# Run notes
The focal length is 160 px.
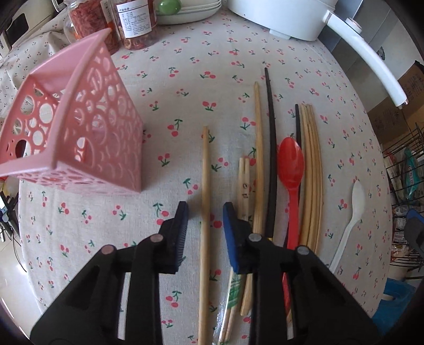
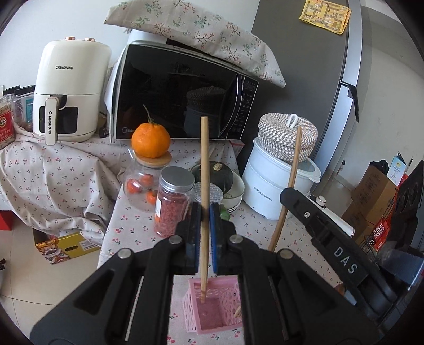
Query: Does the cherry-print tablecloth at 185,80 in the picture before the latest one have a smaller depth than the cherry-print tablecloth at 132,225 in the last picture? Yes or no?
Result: yes
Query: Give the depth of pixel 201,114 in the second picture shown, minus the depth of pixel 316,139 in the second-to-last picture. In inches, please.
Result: 12.9
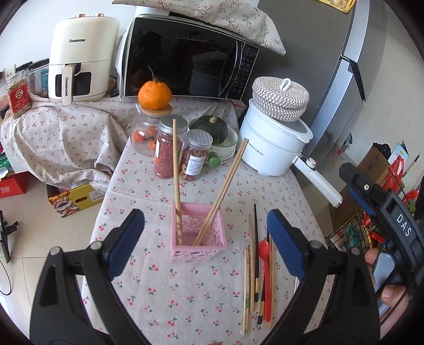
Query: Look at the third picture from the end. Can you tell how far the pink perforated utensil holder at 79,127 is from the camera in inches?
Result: 1.9
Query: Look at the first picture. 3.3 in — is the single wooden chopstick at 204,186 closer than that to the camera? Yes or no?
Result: no
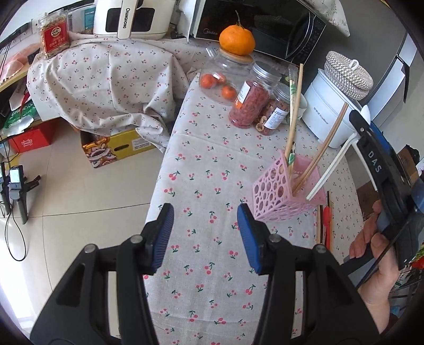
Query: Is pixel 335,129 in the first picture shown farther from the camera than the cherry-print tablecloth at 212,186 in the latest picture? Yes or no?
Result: no
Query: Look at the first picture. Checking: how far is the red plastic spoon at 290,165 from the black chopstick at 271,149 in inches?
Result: 0.9
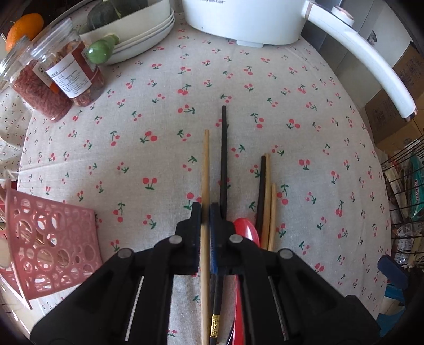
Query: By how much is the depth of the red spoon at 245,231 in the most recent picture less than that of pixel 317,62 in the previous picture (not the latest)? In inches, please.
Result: 14.7
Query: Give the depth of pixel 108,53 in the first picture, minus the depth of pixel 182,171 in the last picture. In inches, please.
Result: -3.1
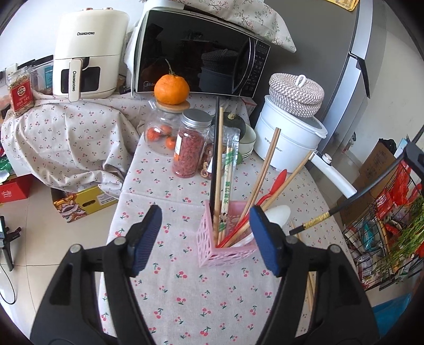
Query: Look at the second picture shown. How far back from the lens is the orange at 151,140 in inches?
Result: 11.8
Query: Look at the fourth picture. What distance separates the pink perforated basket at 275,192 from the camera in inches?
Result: 8.0
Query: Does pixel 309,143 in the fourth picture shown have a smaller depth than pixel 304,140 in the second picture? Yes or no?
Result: no
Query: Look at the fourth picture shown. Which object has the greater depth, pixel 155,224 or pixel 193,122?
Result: pixel 193,122
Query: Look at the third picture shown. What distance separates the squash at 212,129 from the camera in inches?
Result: 16.9
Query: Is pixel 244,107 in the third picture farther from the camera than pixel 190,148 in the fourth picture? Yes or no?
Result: yes
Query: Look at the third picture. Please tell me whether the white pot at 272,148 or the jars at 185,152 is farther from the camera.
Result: white pot
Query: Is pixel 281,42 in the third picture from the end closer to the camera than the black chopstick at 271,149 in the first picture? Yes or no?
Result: no
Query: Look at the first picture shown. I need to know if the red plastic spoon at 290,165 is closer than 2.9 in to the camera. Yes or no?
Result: no
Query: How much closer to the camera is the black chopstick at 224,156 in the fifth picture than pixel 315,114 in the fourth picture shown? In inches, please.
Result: 9.6
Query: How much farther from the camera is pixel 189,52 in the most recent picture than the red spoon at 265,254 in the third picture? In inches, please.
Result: 3.2
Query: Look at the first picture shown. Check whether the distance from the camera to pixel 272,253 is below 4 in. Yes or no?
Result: yes
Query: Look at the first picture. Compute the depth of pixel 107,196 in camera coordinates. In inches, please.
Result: 4.9
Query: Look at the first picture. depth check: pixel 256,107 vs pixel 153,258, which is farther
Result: pixel 256,107
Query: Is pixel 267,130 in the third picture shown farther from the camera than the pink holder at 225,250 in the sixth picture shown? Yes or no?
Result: yes
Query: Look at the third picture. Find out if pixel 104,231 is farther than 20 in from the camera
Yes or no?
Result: no
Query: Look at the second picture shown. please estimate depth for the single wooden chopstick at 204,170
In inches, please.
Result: 5.4
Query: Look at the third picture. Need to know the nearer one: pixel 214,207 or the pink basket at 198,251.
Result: pink basket at 198,251
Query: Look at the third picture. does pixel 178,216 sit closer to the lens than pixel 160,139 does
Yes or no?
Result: yes
